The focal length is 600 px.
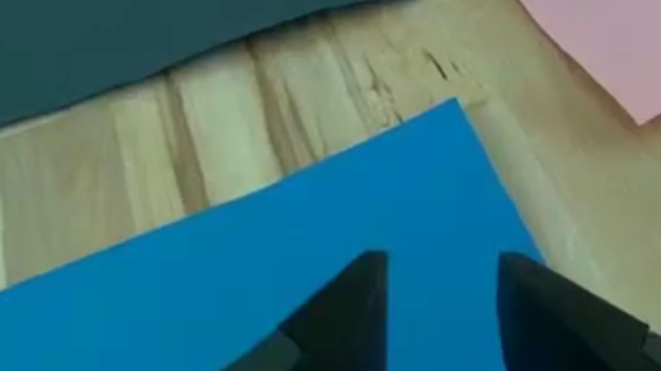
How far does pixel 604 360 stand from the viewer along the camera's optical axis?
0.06 metres

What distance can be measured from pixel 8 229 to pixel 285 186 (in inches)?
3.78

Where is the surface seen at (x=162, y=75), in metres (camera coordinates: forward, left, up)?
(0.237, 0.063, 0.042)

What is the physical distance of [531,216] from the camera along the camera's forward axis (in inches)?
7.19

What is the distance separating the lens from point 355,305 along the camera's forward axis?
79mm

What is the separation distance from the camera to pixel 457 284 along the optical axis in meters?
0.18

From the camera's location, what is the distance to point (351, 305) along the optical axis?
0.08m

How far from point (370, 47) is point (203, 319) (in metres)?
0.11

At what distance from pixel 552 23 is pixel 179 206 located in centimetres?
14.8

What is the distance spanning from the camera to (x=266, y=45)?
0.23 meters

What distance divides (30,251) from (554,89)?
185 mm

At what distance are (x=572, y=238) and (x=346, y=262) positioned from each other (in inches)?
2.73

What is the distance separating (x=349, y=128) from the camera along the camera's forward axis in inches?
8.29

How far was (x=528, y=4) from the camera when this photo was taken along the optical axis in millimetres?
220

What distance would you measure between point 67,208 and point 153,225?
0.03 metres

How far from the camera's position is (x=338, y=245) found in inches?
7.47

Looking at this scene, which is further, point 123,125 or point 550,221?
point 123,125

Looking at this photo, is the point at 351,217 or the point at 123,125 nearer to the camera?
the point at 351,217

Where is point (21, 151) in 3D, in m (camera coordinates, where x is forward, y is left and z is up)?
(0.231, 0.112, 0.013)

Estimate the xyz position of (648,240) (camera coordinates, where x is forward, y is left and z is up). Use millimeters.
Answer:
(172, -95, -16)
